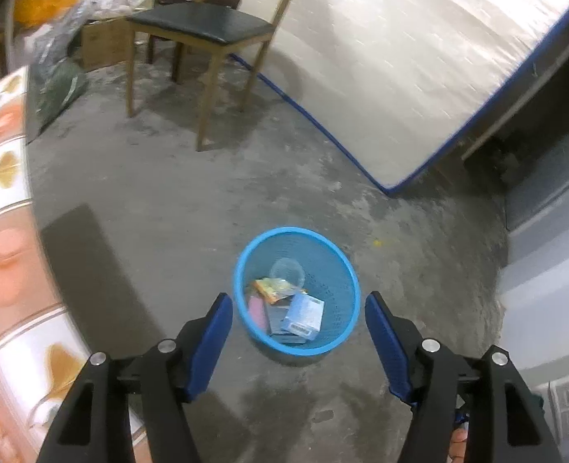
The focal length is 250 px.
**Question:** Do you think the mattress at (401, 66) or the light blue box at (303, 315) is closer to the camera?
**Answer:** The light blue box

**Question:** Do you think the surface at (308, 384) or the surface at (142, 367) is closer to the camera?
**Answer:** The surface at (142, 367)

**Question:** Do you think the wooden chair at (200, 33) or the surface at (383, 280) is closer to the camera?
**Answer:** The wooden chair at (200, 33)

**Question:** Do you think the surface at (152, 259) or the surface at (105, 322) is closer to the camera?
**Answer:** The surface at (105, 322)

